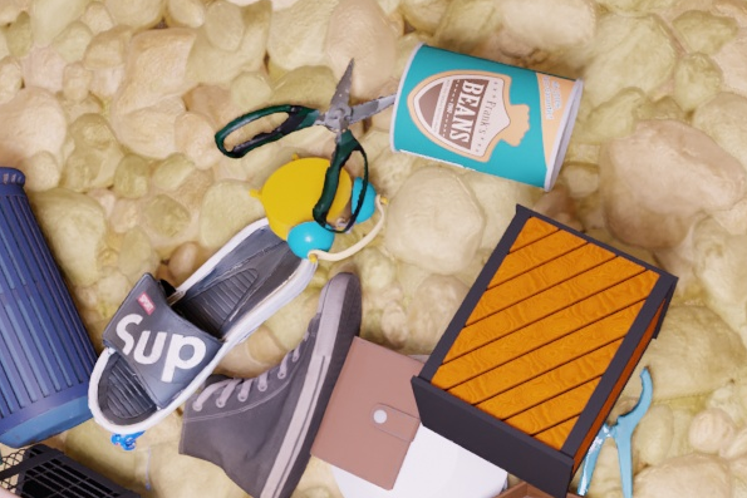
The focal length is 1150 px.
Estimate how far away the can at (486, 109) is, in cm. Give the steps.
Edge pixels: (396, 92), (570, 138)
Physical size across the line of sight ≈ 15.9 cm
Size in the image = √((570 − 396)² + (138 − 92)²) = 180 px
Distance from the camera = focal length × physical size / size in the image = 1150 × 15.9 / 180 = 101.6 cm
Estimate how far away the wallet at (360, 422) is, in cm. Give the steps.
Edge pixels: (397, 352), (349, 473)
Physical size across the line of sight ≈ 11.9 cm
Size in the image = √((397 − 349)² + (473 − 352)²) = 130 px
Distance from the camera = focal length × physical size / size in the image = 1150 × 11.9 / 130 = 105.3 cm
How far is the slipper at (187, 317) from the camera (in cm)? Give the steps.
Edge pixels: (90, 413), (278, 235)
Physical size across the line of sight ≈ 24.0 cm
Size in the image = √((278 − 90)² + (413 − 235)²) = 259 px
Distance from the camera = focal length × physical size / size in the image = 1150 × 24.0 / 259 = 106.6 cm
